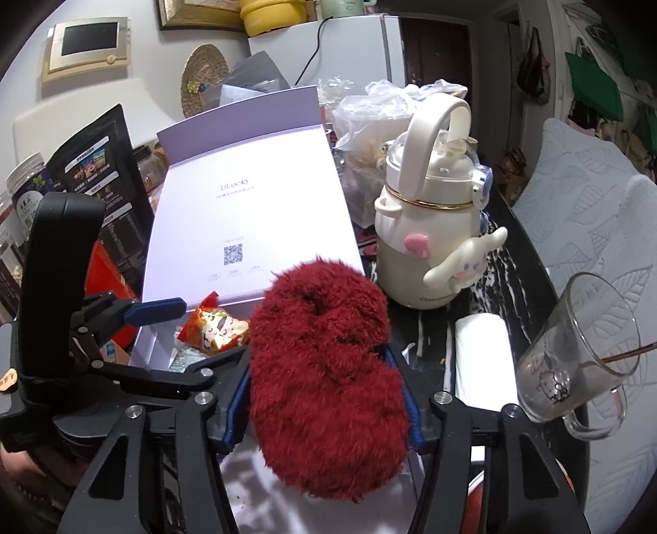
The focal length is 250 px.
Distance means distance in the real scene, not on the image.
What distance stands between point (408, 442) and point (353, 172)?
0.301m

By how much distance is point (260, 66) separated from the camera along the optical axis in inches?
12.46

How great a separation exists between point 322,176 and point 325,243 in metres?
0.082

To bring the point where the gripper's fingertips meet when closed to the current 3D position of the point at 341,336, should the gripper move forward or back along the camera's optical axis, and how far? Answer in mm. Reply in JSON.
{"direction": "back", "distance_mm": 37}

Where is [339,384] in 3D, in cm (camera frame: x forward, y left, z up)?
(8.1, -0.6, -3.6)

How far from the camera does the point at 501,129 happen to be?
1932 mm

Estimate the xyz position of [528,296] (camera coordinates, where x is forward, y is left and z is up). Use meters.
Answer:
(0.232, -0.248, -0.020)

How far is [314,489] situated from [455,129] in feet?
0.747

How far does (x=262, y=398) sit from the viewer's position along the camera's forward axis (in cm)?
7.9

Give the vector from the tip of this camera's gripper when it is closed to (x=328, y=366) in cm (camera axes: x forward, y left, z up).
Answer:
(-4.5, -0.1, 0.7)

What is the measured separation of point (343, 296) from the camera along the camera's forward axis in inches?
4.01

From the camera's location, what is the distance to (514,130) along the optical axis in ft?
5.533

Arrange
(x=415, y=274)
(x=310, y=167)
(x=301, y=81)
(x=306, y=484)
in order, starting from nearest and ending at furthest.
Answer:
(x=306, y=484)
(x=415, y=274)
(x=310, y=167)
(x=301, y=81)

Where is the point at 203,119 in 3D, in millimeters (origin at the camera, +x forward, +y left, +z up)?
(251, 155, 207)

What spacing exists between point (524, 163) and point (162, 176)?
7.832ft

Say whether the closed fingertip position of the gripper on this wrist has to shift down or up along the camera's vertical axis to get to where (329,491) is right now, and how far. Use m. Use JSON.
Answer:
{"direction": "down", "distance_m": 0.036}

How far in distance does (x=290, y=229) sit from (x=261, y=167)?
9.7 cm

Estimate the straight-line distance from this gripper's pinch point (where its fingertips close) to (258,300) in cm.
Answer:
9.9

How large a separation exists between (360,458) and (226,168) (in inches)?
12.04

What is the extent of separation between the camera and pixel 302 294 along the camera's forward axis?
4.10 inches

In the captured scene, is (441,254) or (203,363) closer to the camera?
(203,363)

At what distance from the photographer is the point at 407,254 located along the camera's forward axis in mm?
192

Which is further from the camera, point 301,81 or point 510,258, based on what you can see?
point 301,81

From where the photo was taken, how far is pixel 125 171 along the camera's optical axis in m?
0.227

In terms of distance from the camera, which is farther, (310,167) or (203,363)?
(310,167)

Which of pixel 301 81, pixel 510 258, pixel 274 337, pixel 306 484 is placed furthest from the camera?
pixel 301 81

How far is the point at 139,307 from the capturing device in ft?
0.508
